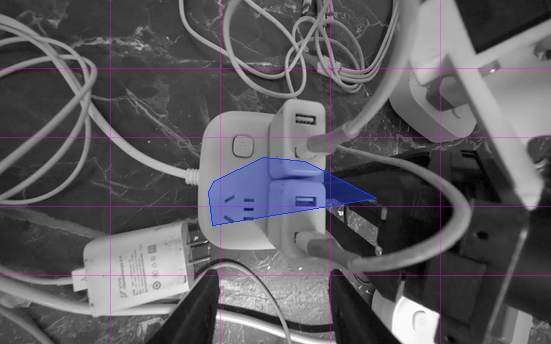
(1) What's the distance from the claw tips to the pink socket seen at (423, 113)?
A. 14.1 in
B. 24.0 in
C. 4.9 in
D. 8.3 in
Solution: D
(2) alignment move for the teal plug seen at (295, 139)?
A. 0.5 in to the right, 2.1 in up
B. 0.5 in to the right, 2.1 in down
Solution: A
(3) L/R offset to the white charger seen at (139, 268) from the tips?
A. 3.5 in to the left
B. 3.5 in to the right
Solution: A
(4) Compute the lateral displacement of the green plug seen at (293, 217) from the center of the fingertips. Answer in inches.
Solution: 0.5 in to the right
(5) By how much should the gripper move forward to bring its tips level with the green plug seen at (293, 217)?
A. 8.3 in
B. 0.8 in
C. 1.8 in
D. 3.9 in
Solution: B
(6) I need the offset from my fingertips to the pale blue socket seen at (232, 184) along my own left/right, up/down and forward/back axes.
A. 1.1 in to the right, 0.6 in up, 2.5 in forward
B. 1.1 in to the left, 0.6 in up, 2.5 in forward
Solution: B
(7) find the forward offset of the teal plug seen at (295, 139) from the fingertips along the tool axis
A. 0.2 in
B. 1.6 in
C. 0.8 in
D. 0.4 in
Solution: B
